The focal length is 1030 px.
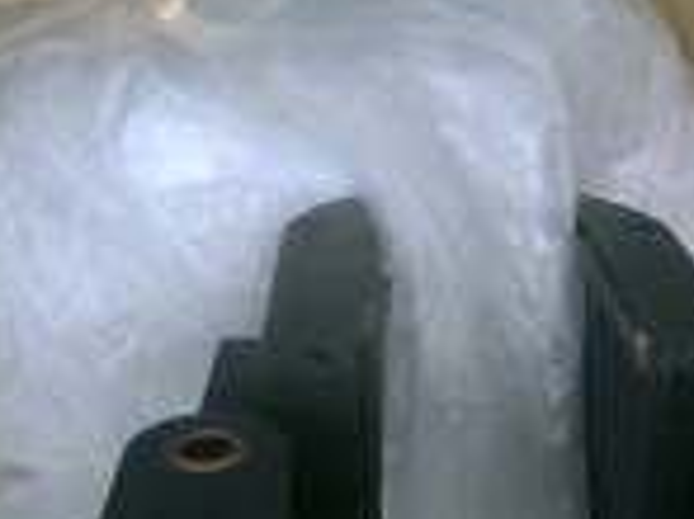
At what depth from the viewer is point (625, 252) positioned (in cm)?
8.8

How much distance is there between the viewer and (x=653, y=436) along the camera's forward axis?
0.074 metres

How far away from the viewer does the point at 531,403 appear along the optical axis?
91 millimetres

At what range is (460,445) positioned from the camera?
3.61 inches

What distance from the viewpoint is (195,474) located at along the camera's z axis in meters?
0.066

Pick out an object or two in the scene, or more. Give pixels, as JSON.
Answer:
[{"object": "bunched clear plastic bag", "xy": [153, 209]}]

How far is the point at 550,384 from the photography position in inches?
3.59
